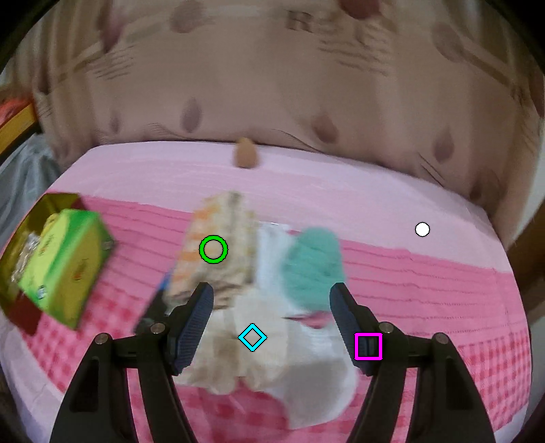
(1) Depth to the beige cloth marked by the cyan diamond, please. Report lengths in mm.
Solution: 126 mm
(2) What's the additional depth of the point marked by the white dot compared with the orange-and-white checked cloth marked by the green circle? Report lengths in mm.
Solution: 101 mm
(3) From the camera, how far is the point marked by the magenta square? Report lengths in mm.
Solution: 69 mm
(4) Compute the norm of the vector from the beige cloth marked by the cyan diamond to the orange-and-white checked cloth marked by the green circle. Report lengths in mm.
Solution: 78 mm
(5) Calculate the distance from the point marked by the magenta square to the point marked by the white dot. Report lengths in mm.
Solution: 285 mm
